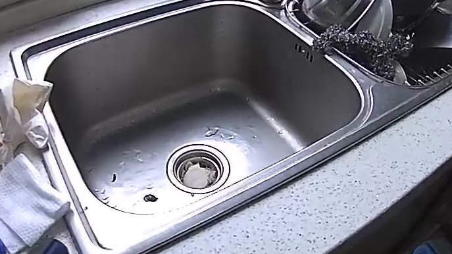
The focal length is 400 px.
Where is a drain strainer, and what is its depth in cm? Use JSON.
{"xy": [197, 169], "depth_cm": 68.4}
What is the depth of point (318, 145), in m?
0.451
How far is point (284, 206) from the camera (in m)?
0.392
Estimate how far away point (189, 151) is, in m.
0.697
